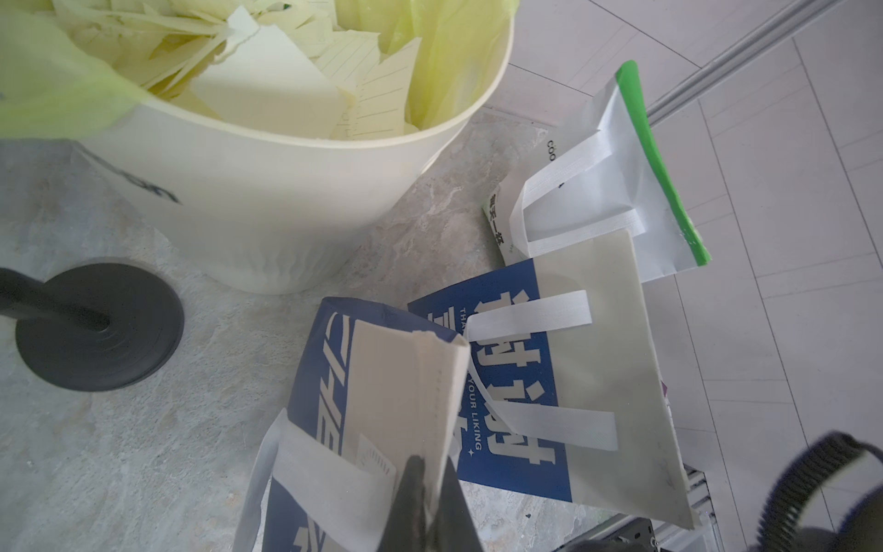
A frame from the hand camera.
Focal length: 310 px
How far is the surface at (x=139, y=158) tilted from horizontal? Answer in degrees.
87
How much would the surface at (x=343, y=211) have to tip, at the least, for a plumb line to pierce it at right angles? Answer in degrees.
87
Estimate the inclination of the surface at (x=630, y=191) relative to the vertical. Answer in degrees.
1
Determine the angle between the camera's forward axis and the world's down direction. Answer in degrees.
33
